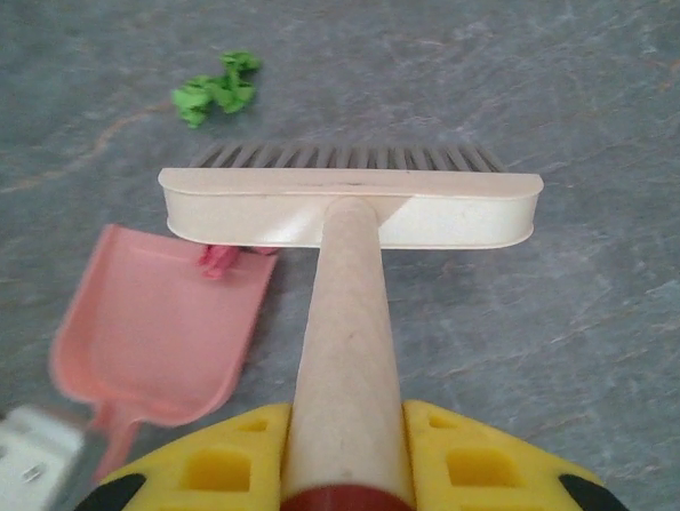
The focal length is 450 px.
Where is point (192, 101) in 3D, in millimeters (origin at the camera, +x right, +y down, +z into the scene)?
(-111, -117, 339)

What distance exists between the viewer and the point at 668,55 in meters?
0.31

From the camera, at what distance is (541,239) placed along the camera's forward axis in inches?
11.78

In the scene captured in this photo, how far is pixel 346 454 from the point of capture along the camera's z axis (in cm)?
7.1

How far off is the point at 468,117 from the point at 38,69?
38.3cm

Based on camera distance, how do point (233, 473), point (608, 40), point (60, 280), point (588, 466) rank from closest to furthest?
1. point (233, 473)
2. point (588, 466)
3. point (608, 40)
4. point (60, 280)

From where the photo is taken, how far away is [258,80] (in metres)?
0.36

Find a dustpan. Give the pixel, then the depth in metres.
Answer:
(164, 330), 0.334 metres

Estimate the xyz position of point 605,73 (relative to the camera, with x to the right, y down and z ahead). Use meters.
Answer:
(0.190, -0.130, 0.314)

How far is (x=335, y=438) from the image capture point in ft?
0.24

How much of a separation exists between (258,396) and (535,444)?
0.18 meters

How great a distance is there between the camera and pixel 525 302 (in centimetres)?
29.3

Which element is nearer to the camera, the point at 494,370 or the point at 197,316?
the point at 494,370

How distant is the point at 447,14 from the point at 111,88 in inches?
11.37

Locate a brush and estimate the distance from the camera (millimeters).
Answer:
[351, 204], 161 millimeters

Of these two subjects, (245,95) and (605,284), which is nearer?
(605,284)

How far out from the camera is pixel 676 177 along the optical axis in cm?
29.1

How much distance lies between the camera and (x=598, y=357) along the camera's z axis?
27.9cm

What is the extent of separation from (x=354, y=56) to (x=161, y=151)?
0.570 feet
